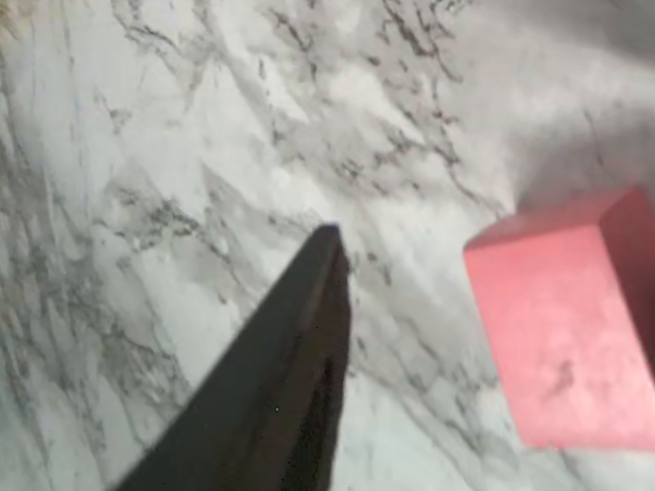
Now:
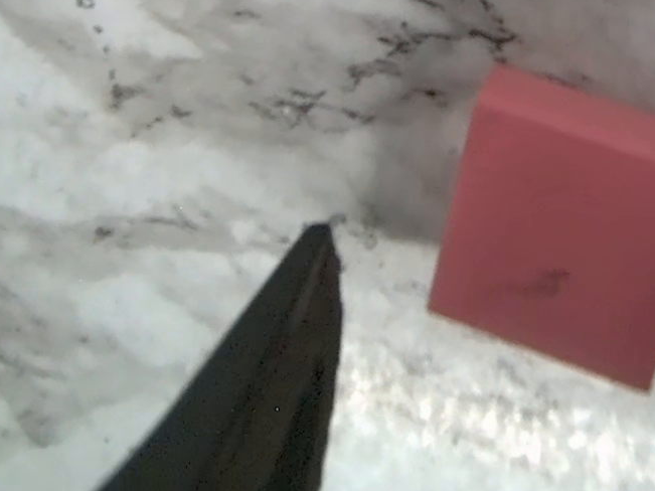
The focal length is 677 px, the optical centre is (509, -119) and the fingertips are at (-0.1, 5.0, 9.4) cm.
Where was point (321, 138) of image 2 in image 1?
[363, 197]
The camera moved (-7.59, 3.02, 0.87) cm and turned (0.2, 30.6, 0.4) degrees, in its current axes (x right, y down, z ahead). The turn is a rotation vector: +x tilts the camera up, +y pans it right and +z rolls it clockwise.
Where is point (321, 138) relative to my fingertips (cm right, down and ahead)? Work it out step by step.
In image 1: (363, 197)
Lens distortion: small
Corrected for the turn = (363, 197) rotated by (-0.2, -30.6, -0.4) degrees = (-115, 308)
Disparity in x = -115 − 321 = -436 px
Pixels from centre = -115 − 509 = -624 px
Depth = (focal length × move right − pixels from centre × move ahead) / disparity = (677 × (-7.59) − (-624) × 0.87) / (-436) = (-5138.43 − (-542.88)) / (-436) = -4595.55 / (-436) = 10.5 cm
Right of the camera ≈ -2.9 cm
Down from the camera ≈ 3.8 cm
Offset = (right, down, depth) − fingertips = (-2.9, 3.8, 10.5) − (-0.1, 5.0, 9.4) = (-2.8, -1.2, 1.1) cm
If I closed now, would that point be between the fingertips? no
